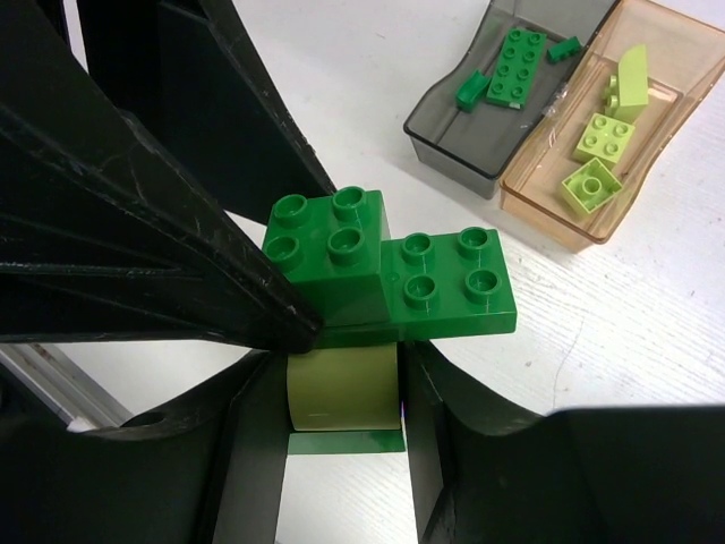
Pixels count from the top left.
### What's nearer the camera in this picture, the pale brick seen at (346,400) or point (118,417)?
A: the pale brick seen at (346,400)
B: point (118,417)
A: the pale brick seen at (346,400)

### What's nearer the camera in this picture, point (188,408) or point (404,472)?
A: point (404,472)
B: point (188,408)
B: point (188,408)

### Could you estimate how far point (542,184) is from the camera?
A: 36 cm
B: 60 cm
A: 36 cm

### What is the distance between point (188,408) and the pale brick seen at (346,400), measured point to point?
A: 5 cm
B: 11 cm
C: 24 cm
A: 5 cm

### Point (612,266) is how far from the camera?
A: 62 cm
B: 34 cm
B: 34 cm

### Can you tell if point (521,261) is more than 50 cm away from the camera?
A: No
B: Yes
A: No

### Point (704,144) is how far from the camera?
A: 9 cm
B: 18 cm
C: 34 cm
C: 34 cm

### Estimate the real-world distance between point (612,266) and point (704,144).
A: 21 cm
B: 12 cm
B: 12 cm

